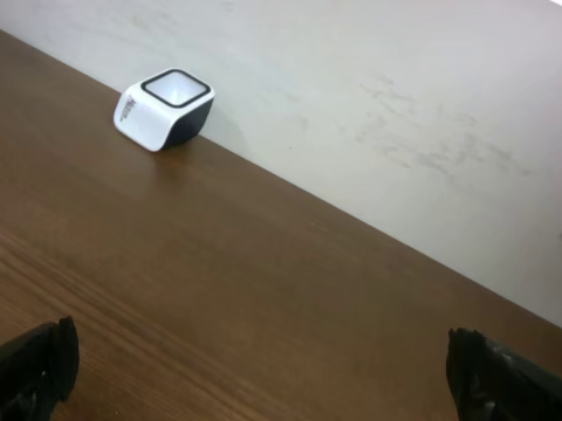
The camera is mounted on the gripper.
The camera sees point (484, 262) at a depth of 0.642 m.
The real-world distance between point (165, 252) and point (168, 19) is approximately 0.410 m.
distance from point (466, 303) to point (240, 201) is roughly 0.359 m
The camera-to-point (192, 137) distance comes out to 0.602 m.
